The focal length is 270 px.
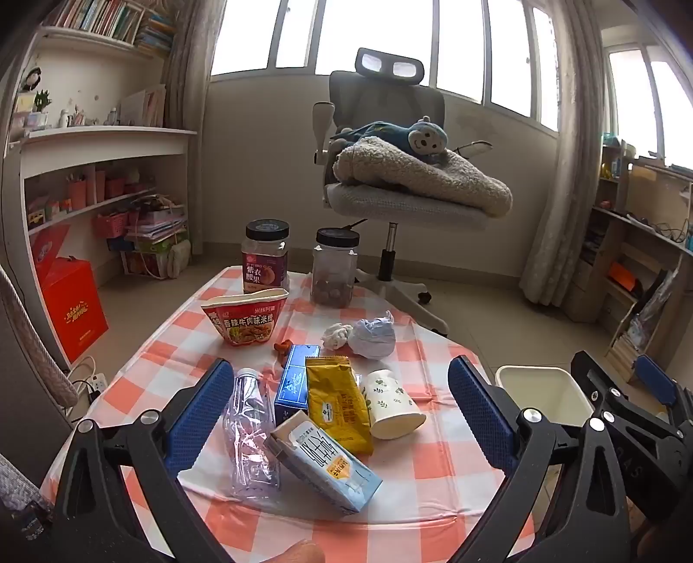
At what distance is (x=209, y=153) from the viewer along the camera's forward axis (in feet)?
3.992

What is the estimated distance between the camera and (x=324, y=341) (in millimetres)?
458

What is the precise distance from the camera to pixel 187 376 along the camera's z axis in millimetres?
352

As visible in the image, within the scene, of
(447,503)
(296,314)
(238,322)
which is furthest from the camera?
(296,314)

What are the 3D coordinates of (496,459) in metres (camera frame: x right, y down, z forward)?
(0.050, 0.056, 0.062)

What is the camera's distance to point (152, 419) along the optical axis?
60 mm

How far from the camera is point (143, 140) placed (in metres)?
0.766

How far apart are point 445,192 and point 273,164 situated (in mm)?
974

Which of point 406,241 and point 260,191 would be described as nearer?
point 260,191

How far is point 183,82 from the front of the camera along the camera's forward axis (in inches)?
36.72

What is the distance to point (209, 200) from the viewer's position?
1332mm

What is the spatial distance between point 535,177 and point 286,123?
148.8 centimetres

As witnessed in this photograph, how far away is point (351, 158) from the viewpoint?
0.610m

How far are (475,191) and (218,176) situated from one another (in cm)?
127.7

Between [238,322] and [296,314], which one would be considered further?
[296,314]

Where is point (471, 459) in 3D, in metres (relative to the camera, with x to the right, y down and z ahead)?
(0.171, 0.227, 0.268)

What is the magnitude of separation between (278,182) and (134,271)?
955 mm

